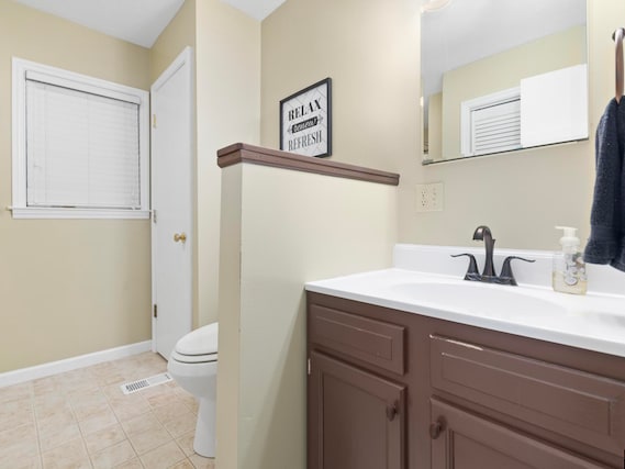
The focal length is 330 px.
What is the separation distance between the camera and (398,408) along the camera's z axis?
896 mm

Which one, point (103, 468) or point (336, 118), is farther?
point (336, 118)

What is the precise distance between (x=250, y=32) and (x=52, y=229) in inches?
76.6

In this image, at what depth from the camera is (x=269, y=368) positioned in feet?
3.49

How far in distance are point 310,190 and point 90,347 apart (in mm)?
2234

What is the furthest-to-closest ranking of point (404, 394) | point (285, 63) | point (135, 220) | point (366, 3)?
point (135, 220)
point (285, 63)
point (366, 3)
point (404, 394)

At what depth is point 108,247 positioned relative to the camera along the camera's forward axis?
7.89ft

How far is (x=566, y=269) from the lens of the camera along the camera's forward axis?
3.41 feet

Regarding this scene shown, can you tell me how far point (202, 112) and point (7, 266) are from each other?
161 centimetres

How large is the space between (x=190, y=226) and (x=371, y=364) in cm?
148

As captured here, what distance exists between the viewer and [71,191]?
2.25 m

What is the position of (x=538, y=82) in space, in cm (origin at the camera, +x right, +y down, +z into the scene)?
(77, -52, 115)

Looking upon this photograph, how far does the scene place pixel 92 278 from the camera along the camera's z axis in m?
2.34

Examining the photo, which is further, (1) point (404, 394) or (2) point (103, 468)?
(2) point (103, 468)

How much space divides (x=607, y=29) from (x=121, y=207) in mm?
2815

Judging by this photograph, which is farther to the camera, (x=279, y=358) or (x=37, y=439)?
(x=37, y=439)

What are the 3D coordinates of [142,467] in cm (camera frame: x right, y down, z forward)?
(-72, 98, 134)

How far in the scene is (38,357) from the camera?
2.12 meters

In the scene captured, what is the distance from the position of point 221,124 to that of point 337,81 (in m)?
0.79

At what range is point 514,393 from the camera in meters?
0.70

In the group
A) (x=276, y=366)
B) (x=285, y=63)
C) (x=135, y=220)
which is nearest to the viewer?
(x=276, y=366)

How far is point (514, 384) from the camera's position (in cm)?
70

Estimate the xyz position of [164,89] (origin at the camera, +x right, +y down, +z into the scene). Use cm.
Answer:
(-111, -108, 238)
